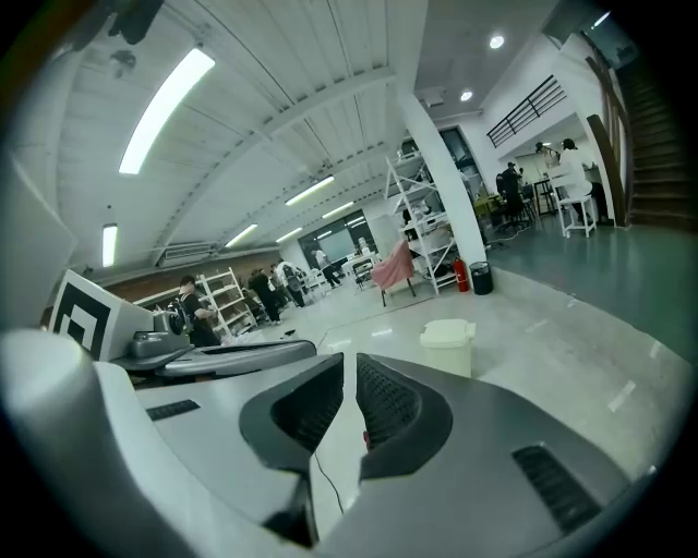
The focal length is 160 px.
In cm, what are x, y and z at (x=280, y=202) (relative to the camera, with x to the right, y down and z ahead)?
(-102.5, -108.3, 214.9)

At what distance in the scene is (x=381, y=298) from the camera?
1.787 m

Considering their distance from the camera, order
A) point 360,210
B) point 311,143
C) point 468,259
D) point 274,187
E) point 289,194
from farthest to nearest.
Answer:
point 360,210
point 289,194
point 274,187
point 311,143
point 468,259

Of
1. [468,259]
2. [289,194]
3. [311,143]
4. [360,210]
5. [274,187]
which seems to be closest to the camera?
[468,259]

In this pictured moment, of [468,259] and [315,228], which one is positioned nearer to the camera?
[468,259]

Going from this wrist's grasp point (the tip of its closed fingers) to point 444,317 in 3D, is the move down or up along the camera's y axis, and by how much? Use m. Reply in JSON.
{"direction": "down", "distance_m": 0.214}

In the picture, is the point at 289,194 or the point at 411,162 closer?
the point at 411,162

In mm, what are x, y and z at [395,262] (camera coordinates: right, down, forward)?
(389, -134, 1439)

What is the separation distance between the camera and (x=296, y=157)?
4.648ft

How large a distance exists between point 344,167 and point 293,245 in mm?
1774

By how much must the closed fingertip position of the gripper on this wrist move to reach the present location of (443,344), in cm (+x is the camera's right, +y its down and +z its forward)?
(31.0, 17.2, 37.5)

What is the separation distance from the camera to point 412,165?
122.4cm

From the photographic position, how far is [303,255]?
3.101 metres

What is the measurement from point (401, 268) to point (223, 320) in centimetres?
271.3

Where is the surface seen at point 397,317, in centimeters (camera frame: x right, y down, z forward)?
(36.1, 32.2, 125.4)

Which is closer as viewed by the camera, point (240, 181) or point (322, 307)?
point (240, 181)

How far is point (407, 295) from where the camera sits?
5.090 ft

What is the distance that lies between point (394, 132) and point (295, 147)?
1123mm

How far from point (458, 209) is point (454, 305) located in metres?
0.688

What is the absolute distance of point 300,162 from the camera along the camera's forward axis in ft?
5.058

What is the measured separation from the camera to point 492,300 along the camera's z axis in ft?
2.894

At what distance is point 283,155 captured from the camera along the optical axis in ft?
4.245

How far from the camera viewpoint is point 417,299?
54.88 inches

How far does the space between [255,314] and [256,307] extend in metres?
0.122

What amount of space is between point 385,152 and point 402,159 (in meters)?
0.897

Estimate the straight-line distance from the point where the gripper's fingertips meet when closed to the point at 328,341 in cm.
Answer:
133.8

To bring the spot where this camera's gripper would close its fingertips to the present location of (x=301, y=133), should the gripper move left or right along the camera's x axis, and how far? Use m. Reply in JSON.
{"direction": "left", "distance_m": 0.424}
